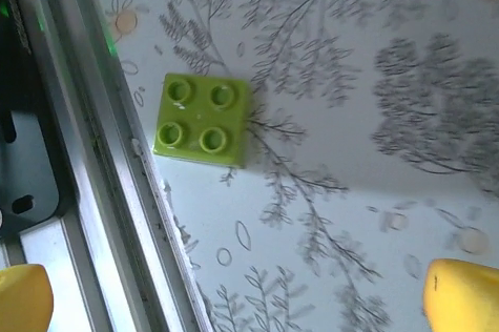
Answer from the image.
Input: For the next grasp on the lone lime brick at [201, 120], shift left or shift right?
Output: Left.
Input: Up-down offset from the TCP line to the lone lime brick at [201, 120], per the wrist camera?
Output: 0.9 cm up.
Input: What distance along the pointing axis separates the jaws from the lone lime brick at [201, 120]?
Output: 7.0 cm.
